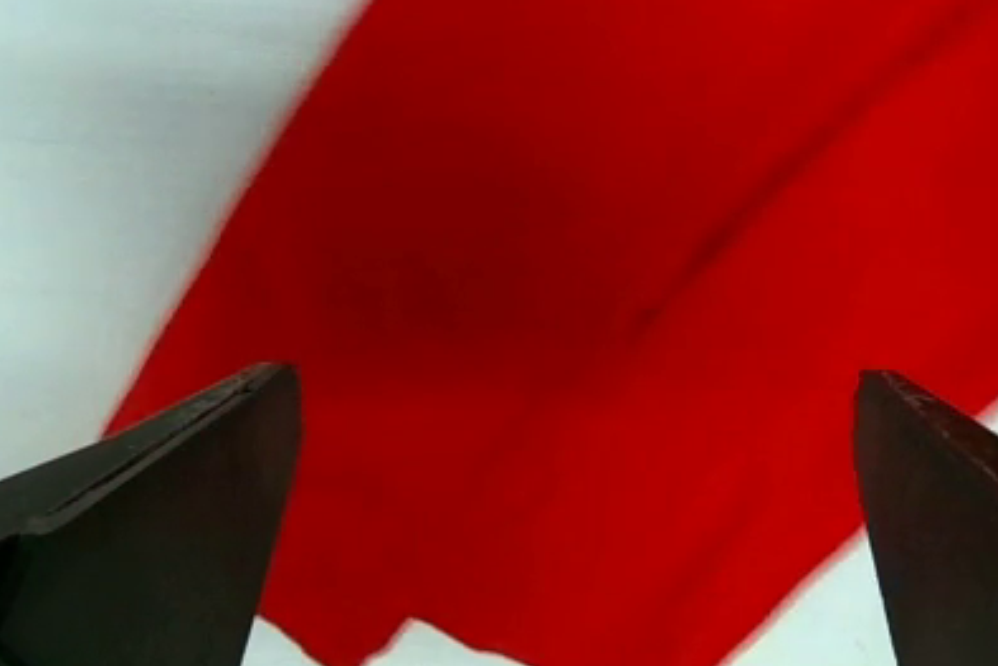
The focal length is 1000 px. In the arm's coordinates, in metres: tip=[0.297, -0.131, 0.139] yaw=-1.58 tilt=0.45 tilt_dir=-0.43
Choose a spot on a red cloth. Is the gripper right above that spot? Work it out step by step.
Red cloth: at (854, 1)
Spot straight below the gripper: (498, 128)
Gap right in the image ≈ 0.093 m
Gap up in the image ≈ 0.030 m
Image right, in the arm's axes = (cos(yaw), sin(yaw)) = (cos(-1.58), sin(-1.58)) = (-0.009, -1.000)
Image up, in the arm's axes = (-sin(yaw), cos(yaw)) = (1.000, -0.009)
Move = gap right × image right + gap up × image up = 0.093 × (-0.009, -1.000) + 0.030 × (1.000, -0.009) = (0.029, -0.093) m
Target = tip + move = (0.297, -0.131) + (0.029, -0.093) = (0.326, -0.224) m
Length of the move = √(0.029² + (-0.093)²) = 0.097 m
Lined up (within 0.02 m)? 0.097 ≥ 0.02, so no
